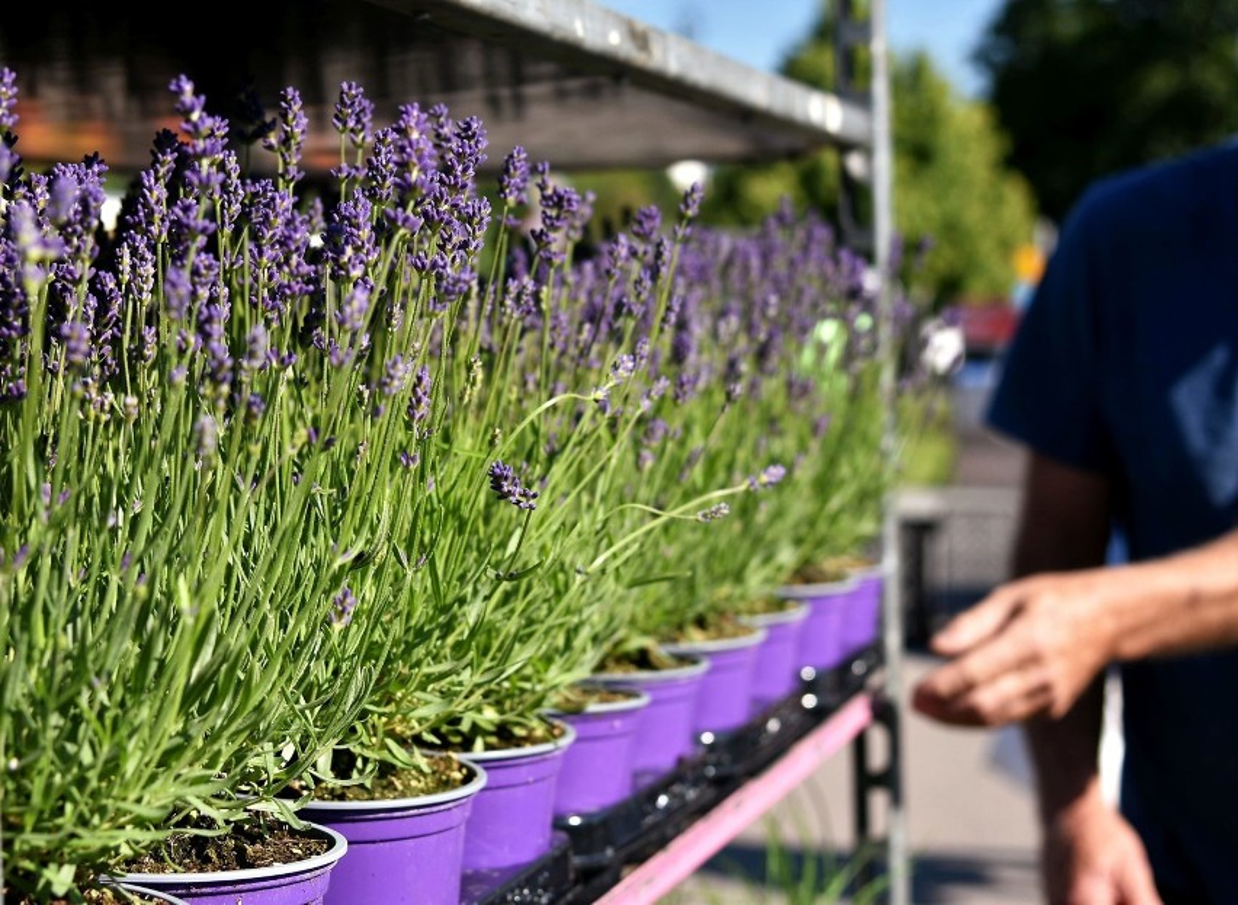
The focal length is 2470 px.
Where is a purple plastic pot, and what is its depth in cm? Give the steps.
Pixel: (515, 804)
Edges: (484, 869), (554, 719)
Apparent span = √((554 − 484)² + (869 − 719)²) = 166 px
Actual span ≈ 11.6 cm
Distance from the camera = focal length × actual span ÷ apparent span = 2470 × 11.6 ÷ 166 = 172.6 cm
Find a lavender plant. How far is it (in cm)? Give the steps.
Pixel: (551, 453)
Edges: (507, 741), (586, 201)
Apparent span = √((586 − 507)² + (741 − 201)²) = 546 px
Actual span ≈ 39.5 cm
Distance from the camera = focal length × actual span ÷ apparent span = 2470 × 39.5 ÷ 546 = 178.7 cm
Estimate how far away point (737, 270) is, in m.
2.634
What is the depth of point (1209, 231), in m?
2.498
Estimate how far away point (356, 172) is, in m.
1.587
